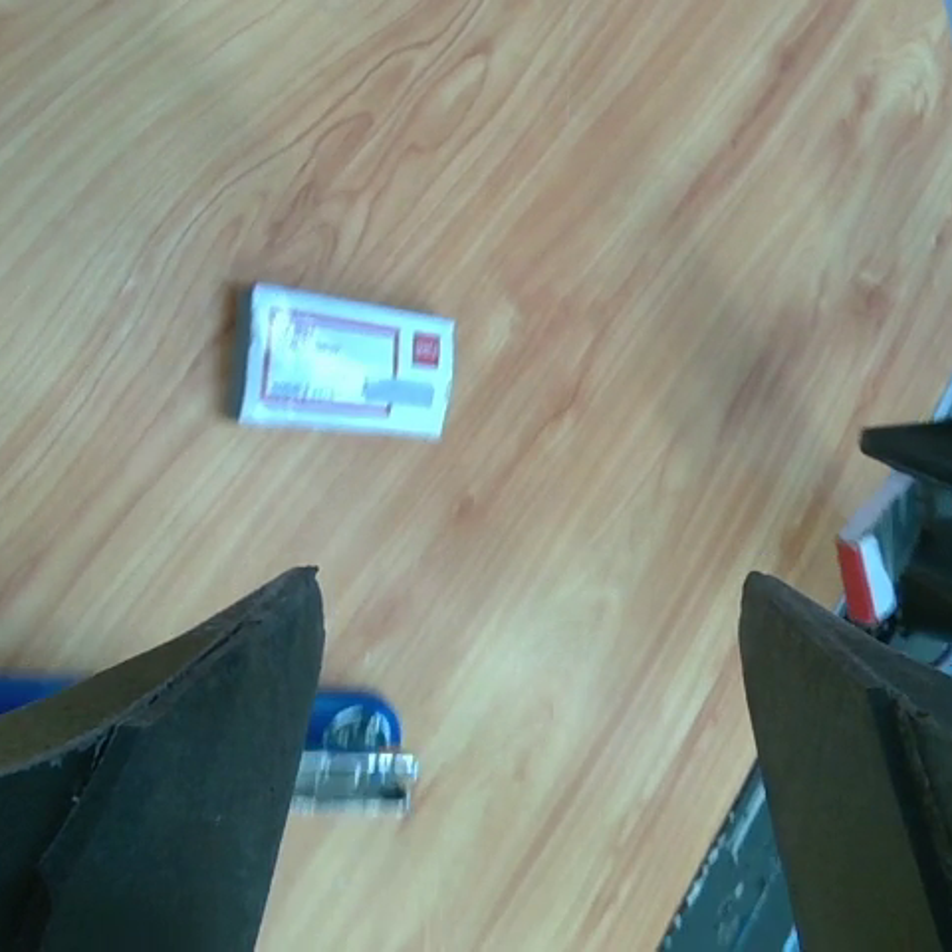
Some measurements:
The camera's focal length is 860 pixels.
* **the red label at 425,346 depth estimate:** 0.275 meters.
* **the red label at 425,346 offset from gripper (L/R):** Left by 0.035 meters.
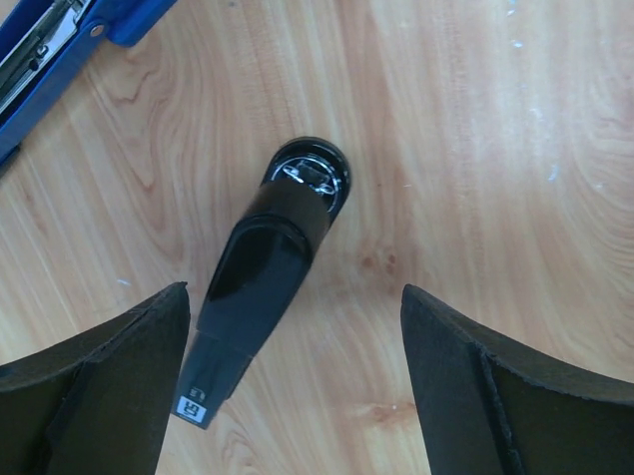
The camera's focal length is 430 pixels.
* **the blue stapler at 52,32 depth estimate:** 0.160 meters.
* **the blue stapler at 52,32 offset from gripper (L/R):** Left by 0.092 meters.
